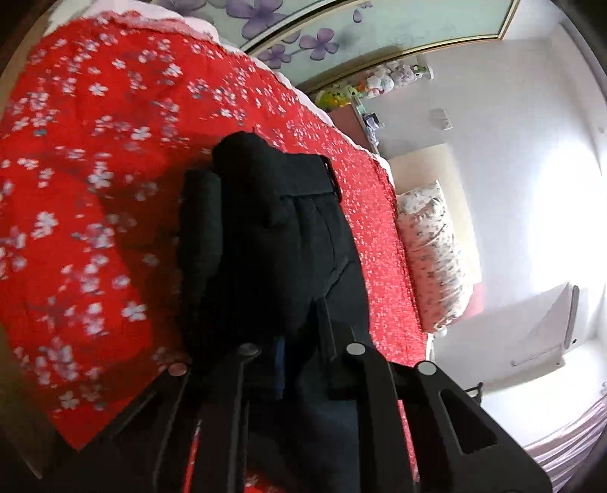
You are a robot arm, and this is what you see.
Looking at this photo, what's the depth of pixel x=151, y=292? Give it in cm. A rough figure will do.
Around 9 cm.
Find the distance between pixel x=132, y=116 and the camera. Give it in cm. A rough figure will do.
About 9 cm.
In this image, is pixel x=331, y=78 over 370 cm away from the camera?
nope
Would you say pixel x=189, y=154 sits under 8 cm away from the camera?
nope
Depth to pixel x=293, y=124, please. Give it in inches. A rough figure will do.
Maybe 10 in.
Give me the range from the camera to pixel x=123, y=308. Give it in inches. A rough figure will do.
3 in or so.
